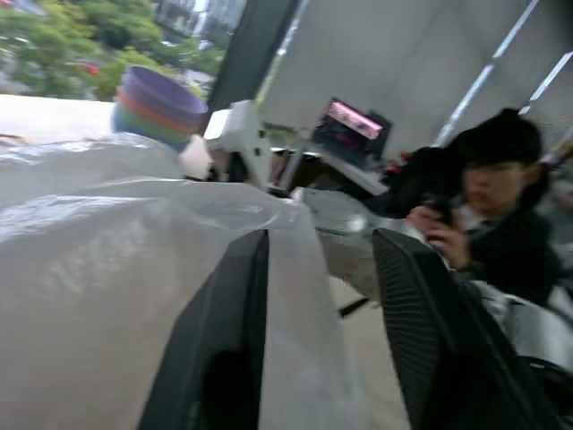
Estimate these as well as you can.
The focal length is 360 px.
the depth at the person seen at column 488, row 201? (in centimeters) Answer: ~90.8 cm
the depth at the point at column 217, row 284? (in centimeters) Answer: ~7.0 cm
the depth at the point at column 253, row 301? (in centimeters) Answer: ~6.8 cm
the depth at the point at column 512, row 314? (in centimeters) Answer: ~34.0 cm
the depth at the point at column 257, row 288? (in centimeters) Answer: ~7.1 cm
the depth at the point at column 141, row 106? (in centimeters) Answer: ~53.3 cm
